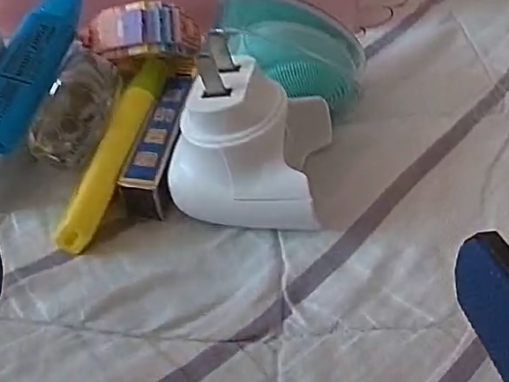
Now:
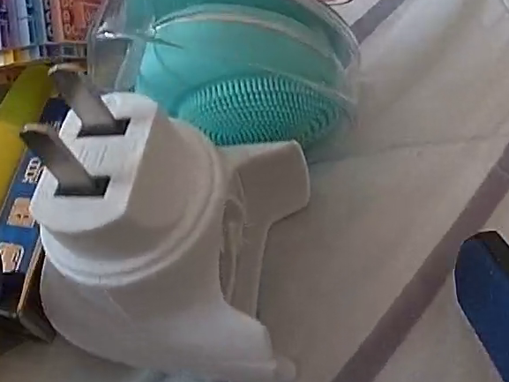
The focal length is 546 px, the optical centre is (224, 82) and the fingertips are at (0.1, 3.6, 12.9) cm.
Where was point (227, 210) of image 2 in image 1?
[288, 120]
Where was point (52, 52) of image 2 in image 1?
[171, 48]
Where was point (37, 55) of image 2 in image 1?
[163, 48]
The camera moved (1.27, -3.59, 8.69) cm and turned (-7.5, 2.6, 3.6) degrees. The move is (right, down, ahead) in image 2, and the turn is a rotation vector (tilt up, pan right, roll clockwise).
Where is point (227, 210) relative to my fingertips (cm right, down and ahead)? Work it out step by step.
Match in image 1: (288, 120)
Lens distortion: small
Corrected for the turn = (288, 120) rotated by (7.5, -2.6, -3.6) degrees = (263, 45)
Parallax in y = 45 − 210 = -165 px
Pixels from centre = 45 − 82 = -37 px
Depth = (focal length × move down − pixels from centre × move ahead) / parallax = (546 × (-3.59) − (-37) × 8.69) / (-165) = (-1960.14 − (-321.53)) / (-165) = -1638.61 / (-165) = 9.9 cm
Right of the camera = (x − centre x) × depth / focal length = (227 − 224) × 9.9 / 546 = 0.1 cm
Down from the camera = (y − centre y) × depth / focal length = (210 − 82) × 9.9 / 546 = 2.3 cm
Offset = (right, down, depth) − fingertips = (0.1, 2.3, 9.9) − (0.1, 3.6, 12.9) = (0.0, -1.3, -3.0) cm
Between the fingers? no
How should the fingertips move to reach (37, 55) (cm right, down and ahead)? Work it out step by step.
Match in image 1: (163, 48)
Lens distortion: too large to triangulate
Estimated depth ≈ 14.4 cm
Right of the camera ≈ -5.2 cm
Down from the camera ≈ -0.8 cm
Offset = (right, down, depth) − fingertips = (-5.2, -0.8, 14.4) − (0.1, 3.6, 12.9) = (-5.3, -4.4, 1.5) cm
Between the fingers? no
